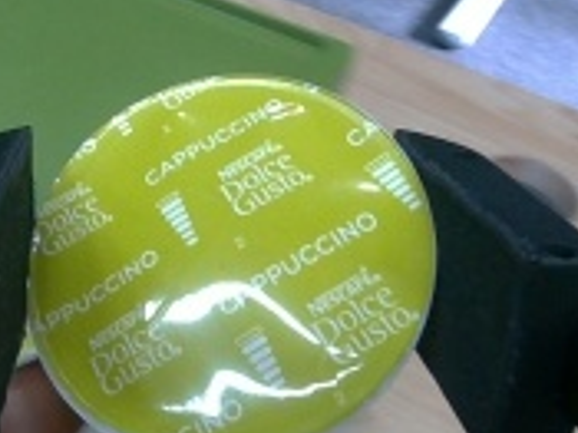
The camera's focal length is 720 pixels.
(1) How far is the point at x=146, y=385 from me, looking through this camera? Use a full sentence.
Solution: The camera sees the point at x=146, y=385 at a depth of 78 mm.
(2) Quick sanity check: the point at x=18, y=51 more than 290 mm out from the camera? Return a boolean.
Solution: false
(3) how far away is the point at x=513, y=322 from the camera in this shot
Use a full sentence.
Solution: The camera is separated from the point at x=513, y=322 by 74 mm.
